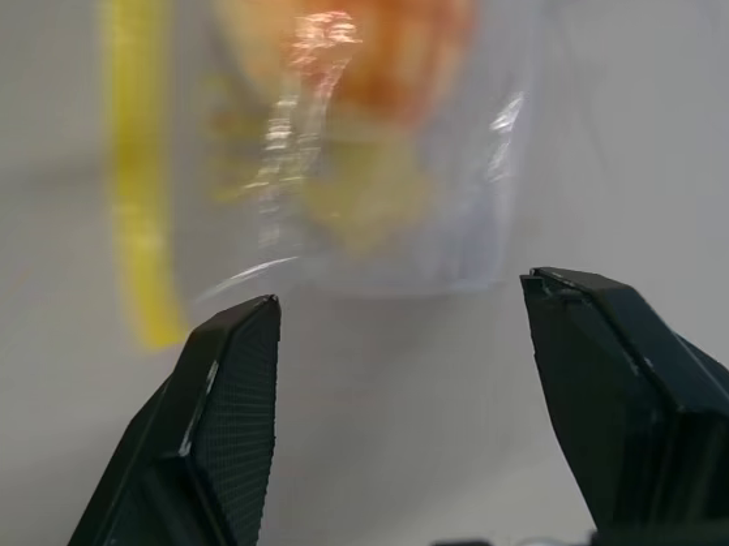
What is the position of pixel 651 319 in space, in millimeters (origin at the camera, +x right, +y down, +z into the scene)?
(38, 6, 70)

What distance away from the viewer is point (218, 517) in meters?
0.07

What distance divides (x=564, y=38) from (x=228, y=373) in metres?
0.22

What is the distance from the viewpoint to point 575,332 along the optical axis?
7.9 centimetres

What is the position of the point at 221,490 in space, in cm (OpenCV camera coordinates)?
(-1.9, 2.8, 6.8)

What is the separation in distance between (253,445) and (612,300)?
0.06m

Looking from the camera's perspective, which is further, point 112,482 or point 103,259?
point 103,259

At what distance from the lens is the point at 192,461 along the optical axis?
0.201 feet

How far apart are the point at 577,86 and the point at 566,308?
0.596ft

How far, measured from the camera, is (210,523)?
66 millimetres

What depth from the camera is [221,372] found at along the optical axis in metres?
0.07

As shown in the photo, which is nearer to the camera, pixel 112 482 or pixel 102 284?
pixel 112 482

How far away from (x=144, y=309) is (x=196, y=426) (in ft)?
0.28

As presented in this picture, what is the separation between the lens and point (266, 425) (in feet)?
0.30

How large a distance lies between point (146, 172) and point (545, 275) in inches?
4.34

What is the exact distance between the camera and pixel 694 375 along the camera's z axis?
63mm

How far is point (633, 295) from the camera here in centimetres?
7.4

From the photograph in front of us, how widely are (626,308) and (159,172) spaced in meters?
0.12

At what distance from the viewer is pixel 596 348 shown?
0.07 meters

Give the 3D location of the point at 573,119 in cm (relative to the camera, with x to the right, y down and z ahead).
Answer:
(9.1, -6.7, 22.4)
